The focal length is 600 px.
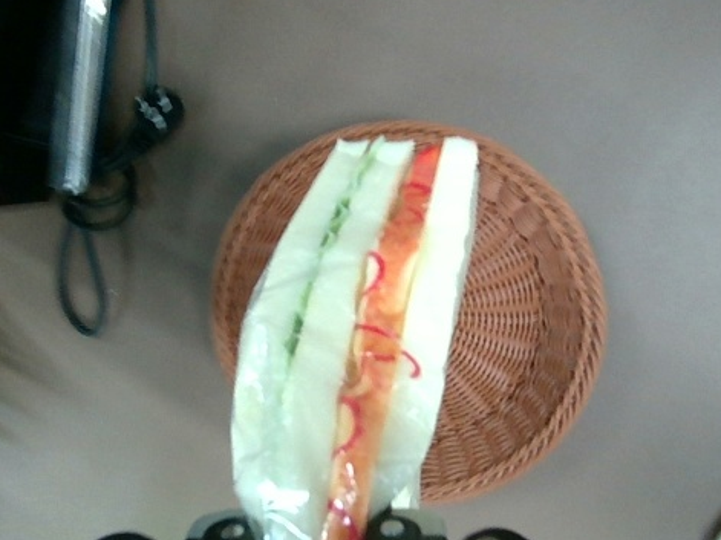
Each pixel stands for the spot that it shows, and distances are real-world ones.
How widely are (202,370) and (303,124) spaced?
23.6 centimetres

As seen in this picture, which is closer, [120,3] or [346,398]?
[346,398]

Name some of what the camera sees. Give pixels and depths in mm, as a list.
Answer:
- basket (516, 322): 455 mm
- sandwich (360, 352): 136 mm

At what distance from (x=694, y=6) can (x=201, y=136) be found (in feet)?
1.25

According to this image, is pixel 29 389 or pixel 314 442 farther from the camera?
pixel 29 389

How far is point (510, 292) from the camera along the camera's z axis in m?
0.45

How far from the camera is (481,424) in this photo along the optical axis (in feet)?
1.55

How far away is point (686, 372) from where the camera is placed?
0.45 meters

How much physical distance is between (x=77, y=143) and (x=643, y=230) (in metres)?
0.41

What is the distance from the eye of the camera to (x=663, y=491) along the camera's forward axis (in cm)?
47.3

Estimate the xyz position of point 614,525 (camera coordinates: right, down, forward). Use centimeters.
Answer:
(21.7, 21.9, 48.7)

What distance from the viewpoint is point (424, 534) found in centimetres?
11.9

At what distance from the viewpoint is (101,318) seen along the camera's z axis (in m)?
0.55

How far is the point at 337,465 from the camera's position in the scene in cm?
12.3

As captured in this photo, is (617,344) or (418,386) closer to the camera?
(418,386)

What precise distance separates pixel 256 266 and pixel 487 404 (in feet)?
0.71

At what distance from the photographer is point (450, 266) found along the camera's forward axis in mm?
157

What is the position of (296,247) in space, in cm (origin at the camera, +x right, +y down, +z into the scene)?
(-1.7, -0.6, 15.9)
